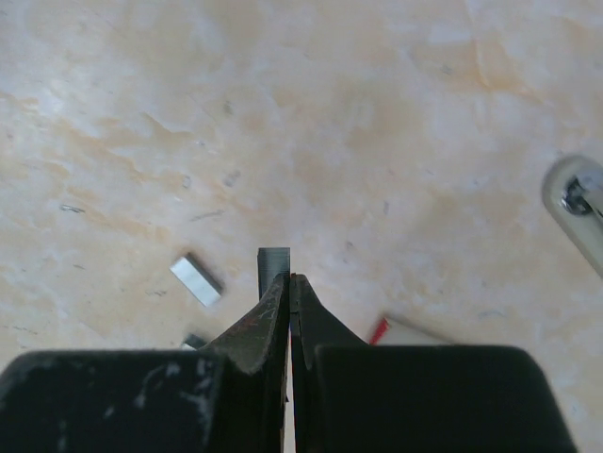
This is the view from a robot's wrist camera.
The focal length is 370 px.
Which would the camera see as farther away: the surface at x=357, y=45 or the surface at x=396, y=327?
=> The surface at x=396, y=327
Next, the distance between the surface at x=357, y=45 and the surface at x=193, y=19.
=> Approx. 3.4 inches
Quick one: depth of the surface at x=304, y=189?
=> Approx. 8.4 inches
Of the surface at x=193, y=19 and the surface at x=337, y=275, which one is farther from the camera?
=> The surface at x=337, y=275
